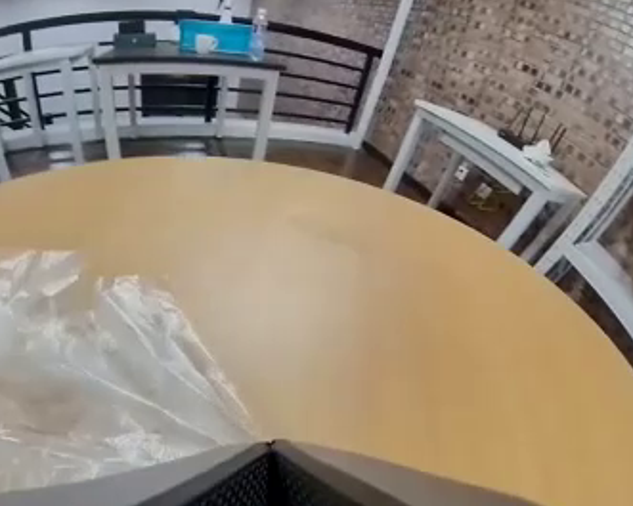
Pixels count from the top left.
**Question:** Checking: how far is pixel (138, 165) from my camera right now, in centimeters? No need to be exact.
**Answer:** 26

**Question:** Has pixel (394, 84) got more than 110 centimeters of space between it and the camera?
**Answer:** yes

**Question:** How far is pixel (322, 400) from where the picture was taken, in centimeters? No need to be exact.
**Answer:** 13

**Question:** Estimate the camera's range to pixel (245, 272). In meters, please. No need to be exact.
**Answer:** 0.19

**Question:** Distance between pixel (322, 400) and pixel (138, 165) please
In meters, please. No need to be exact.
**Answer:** 0.28

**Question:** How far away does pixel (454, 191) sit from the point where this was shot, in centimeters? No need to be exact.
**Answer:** 207

